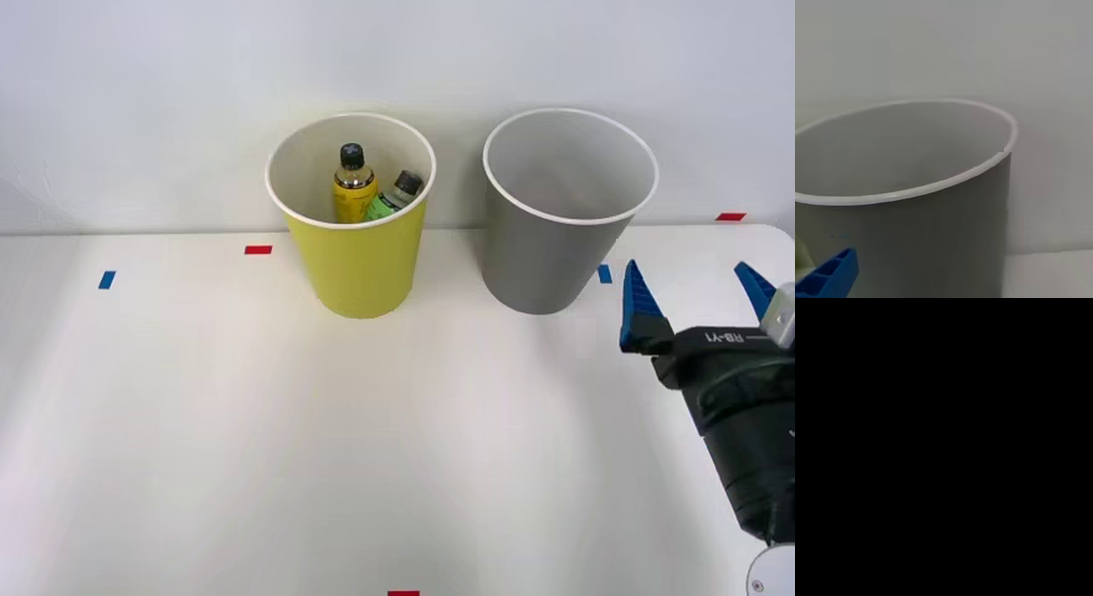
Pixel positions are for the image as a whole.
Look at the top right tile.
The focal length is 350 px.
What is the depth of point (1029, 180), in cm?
44.8
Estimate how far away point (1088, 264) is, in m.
0.461
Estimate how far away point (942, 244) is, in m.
0.243
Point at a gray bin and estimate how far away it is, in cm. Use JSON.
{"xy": [910, 241], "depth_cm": 23.1}
